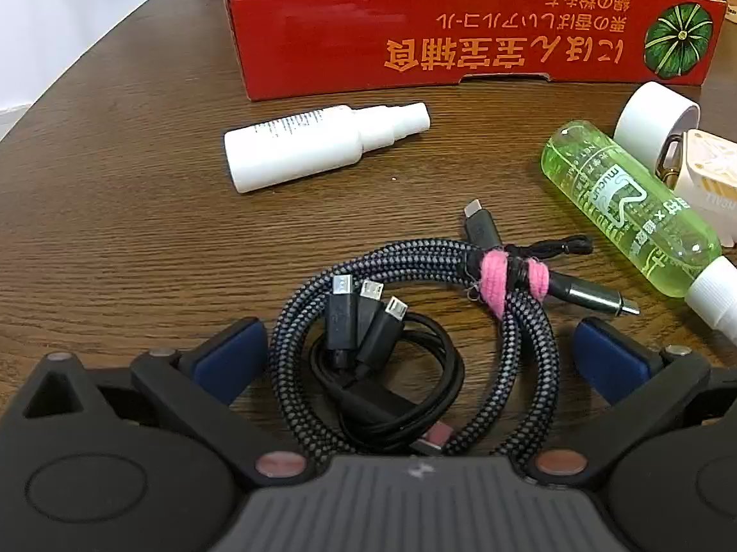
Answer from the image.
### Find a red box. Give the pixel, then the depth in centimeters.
(458, 36), 26.7 centimeters

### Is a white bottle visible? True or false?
True

